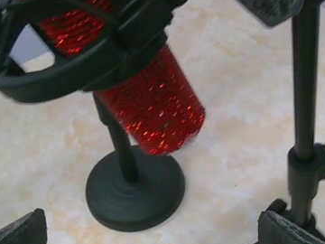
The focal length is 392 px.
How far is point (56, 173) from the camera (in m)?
0.47
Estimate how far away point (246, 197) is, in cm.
41.1
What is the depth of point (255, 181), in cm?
42.3
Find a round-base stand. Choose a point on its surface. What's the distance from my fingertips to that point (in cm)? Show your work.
Where the fingertips would meet: at (152, 220), depth: about 14.9 cm
Round-base stand: at (133, 193), depth: about 41.3 cm
Forward = object depth - fingertip depth = 41.3 - 14.9 = 26.4 cm
Right of the fingertips: about -2.7 cm
Down from the fingertips: about 0.8 cm
Total distance = sqrt(forward^2 + right^2 + down^2) = sqrt(26.4^2 + (-2.7)^2 + 0.8^2) = 26.5 cm
